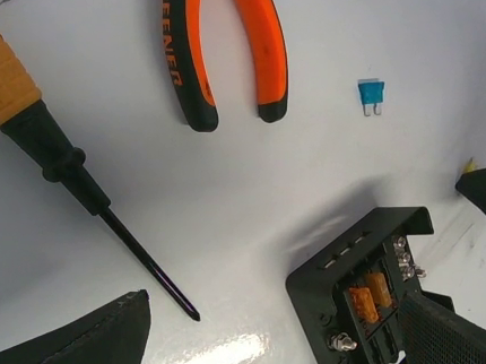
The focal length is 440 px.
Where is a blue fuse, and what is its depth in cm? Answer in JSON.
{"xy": [370, 87], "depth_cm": 25.7}
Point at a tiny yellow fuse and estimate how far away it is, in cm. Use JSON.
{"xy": [365, 308], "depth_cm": 22.2}
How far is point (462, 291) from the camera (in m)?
0.342
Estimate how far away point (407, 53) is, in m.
0.281
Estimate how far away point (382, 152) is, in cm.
27.2
